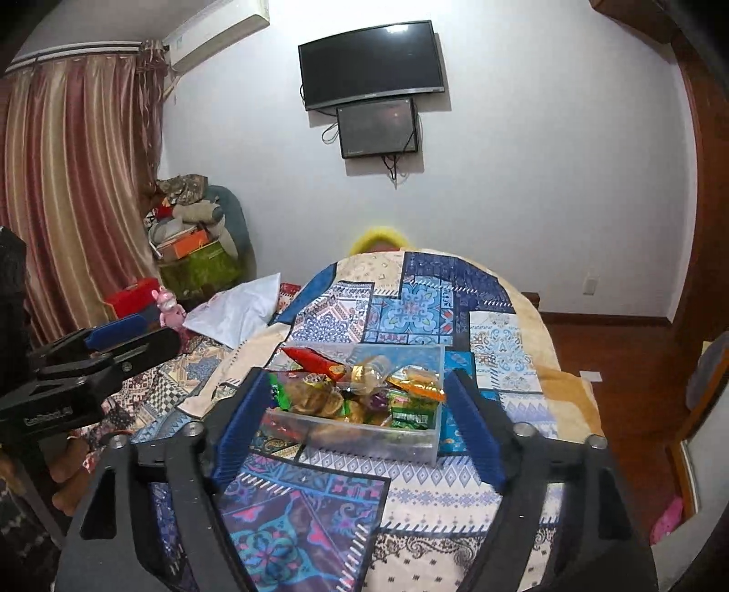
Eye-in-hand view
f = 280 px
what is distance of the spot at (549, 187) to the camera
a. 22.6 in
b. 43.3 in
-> b. 43.3 in
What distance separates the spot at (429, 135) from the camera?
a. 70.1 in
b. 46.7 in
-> b. 46.7 in
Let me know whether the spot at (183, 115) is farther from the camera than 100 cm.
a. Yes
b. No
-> a. Yes
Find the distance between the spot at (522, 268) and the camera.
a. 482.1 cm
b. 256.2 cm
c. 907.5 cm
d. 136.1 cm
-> d. 136.1 cm
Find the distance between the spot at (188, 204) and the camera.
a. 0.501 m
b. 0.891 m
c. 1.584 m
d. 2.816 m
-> c. 1.584 m
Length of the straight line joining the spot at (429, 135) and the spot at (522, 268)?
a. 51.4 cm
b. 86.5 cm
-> b. 86.5 cm
